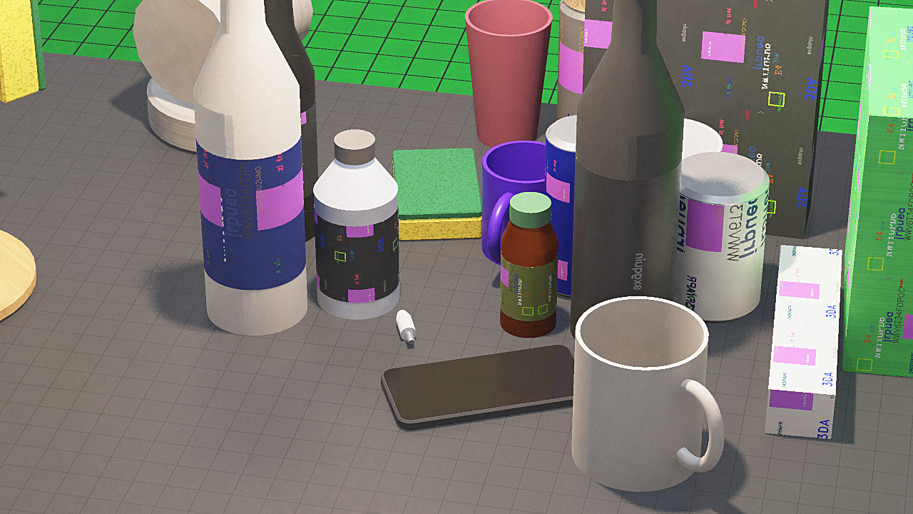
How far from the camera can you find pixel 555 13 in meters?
3.900

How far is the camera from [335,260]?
1798mm

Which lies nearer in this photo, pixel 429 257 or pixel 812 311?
pixel 812 311

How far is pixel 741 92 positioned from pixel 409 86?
6.080 ft

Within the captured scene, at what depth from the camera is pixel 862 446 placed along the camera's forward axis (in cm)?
168.6

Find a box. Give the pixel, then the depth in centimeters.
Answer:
(804,343), 172.4 centimeters

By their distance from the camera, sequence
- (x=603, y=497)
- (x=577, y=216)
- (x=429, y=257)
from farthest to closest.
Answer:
(x=429, y=257)
(x=577, y=216)
(x=603, y=497)

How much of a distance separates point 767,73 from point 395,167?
0.315 metres

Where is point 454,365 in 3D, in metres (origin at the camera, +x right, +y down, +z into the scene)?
(-0.002, 0.079, 1.754)

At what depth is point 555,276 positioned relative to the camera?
178.5 centimetres

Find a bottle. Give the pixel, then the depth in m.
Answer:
[528,268], 1.767 m

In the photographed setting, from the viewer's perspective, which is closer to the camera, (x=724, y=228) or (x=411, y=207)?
(x=724, y=228)

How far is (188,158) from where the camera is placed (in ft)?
6.655

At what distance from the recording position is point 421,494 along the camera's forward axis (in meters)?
1.639

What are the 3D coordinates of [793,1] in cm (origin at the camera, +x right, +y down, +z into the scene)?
(25.2, -19.1, 181.5)

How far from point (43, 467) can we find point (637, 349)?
1.367 ft

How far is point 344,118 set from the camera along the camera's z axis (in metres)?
2.087

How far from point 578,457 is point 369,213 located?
252 mm

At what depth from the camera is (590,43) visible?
1.871 m
